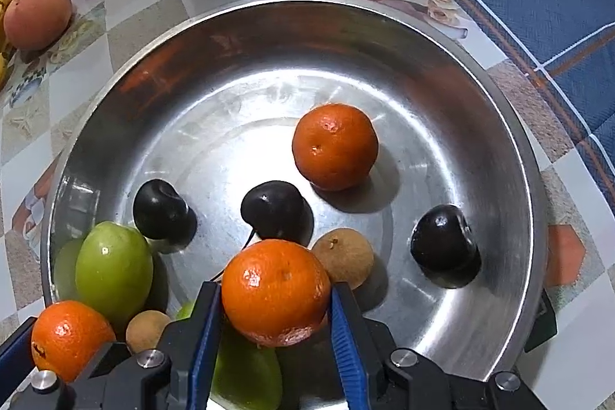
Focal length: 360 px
Which side of the image would the loose orange at (335,148) move toward on its way to the steel bowl at (494,127), the left or the right?

Right

Is the loose orange at (335,148) narrow enough for fingers limited to a 1.9 centimetres opening? Yes or no?

No

